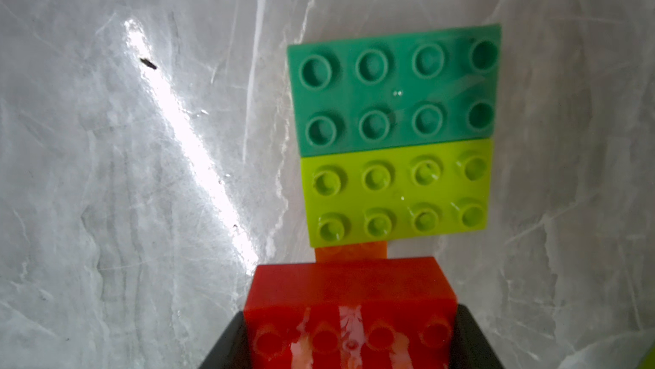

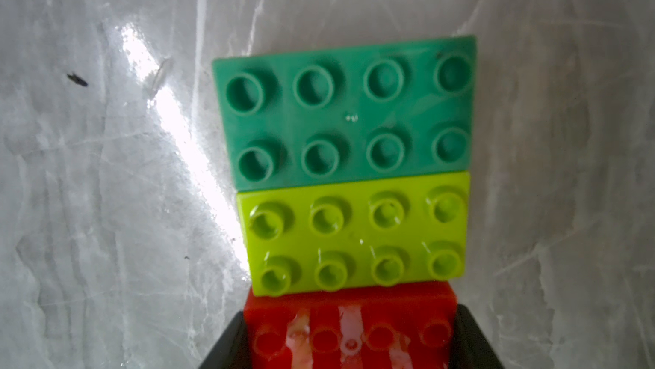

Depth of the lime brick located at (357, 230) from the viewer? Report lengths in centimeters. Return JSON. {"estimate_cm": 7.7}
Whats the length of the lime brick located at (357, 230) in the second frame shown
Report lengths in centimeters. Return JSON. {"estimate_cm": 6.0}
